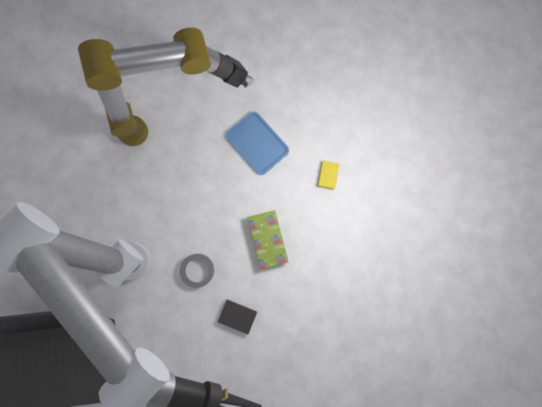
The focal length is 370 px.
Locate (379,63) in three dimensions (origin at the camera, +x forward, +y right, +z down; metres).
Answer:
(1.315, 0.386, -0.499)

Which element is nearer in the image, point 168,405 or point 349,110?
point 168,405

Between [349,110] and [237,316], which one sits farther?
[349,110]

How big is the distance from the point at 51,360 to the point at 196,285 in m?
0.48

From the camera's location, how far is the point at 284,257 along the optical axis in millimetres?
1173

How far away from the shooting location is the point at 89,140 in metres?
1.22

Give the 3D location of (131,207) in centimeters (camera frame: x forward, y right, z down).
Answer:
(119.8, -45.3, 1.4)

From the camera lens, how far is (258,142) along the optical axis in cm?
124.8

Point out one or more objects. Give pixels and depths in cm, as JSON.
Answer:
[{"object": "laptop", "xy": [44, 364], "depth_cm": 111.3}, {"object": "sponge", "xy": [328, 175], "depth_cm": 122.5}, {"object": "box", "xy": [237, 317], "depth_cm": 115.8}]

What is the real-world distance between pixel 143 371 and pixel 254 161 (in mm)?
733

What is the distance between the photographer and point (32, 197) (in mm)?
1182

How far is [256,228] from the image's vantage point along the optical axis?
3.865 ft

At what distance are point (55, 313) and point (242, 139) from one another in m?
0.76

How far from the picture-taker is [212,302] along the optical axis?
117.8 centimetres

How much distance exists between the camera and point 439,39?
1.34 m

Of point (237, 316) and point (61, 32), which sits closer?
point (237, 316)

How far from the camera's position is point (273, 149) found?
124.9cm

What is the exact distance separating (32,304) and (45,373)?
21.0 cm
